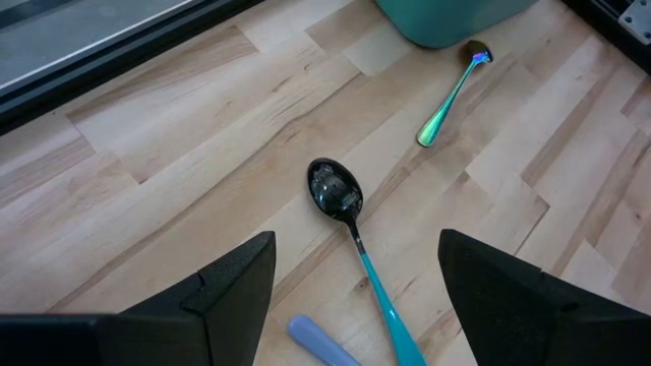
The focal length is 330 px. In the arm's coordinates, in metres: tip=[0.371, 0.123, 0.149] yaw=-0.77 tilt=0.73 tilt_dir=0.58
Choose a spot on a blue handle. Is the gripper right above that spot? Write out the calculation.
Blue handle: pixel (315, 337)
Spot straight below the gripper: (302, 282)
Error right in the picture ≈ 0.011 m
Error up in the picture ≈ -0.040 m
Picture right, in the arm's axes = (cos(yaw), sin(yaw)) = (cos(-0.77), sin(-0.77)) = (0.718, -0.696)
Picture up, in the arm's axes = (-sin(yaw), cos(yaw)) = (0.696, 0.718)
Move = error right · picture right + error up · picture up = 0.011 · (0.718, -0.696) + (-0.040) · (0.696, 0.718) = (-0.020, -0.036) m
New position = tip + move = (0.371, 0.123) + (-0.020, -0.036) = (0.351, 0.087) m
Distance to move = √((-0.020)² + (-0.036)²) = 0.041 m
Lined up (within 0.02 m)? 0.041 ≥ 0.02, so no
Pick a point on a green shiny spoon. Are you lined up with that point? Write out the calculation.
Green shiny spoon: pixel (448, 102)
Spot straight below the gripper: (302, 282)
Error right in the picture ≈ 0.145 m
Error up in the picture ≈ 0.178 m
Picture right, in the arm's axes = (cos(yaw), sin(yaw)) = (cos(-0.77), sin(-0.77)) = (0.718, -0.696)
Picture up, in the arm's axes = (-sin(yaw), cos(yaw)) = (0.696, 0.718)
Move = error right · picture right + error up · picture up = 0.145 · (0.718, -0.696) + 0.178 · (0.696, 0.718) = (0.228, 0.027) m
New position = tip + move = (0.371, 0.123) + (0.228, 0.027) = (0.599, 0.150) m
Distance to move = √(0.228² + 0.027²) = 0.230 m
Lined up (within 0.02 m)? 0.230 ≥ 0.02, so no
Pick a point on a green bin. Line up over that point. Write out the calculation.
Green bin: pixel (448, 18)
Spot straight below the gripper: (302, 282)
Error right in the picture ≈ 0.139 m
Error up in the picture ≈ 0.259 m
Picture right, in the arm's axes = (cos(yaw), sin(yaw)) = (cos(-0.77), sin(-0.77)) = (0.718, -0.696)
Picture up, in the arm's axes = (-sin(yaw), cos(yaw)) = (0.696, 0.718)
Move = error right · picture right + error up · picture up = 0.139 · (0.718, -0.696) + 0.259 · (0.696, 0.718) = (0.280, 0.089) m
New position = tip + move = (0.371, 0.123) + (0.280, 0.089) = (0.651, 0.212) m
Distance to move = √(0.280² + 0.089²) = 0.294 m
Lined up already (within 0.02 m)? 0.294 ≥ 0.02, so no
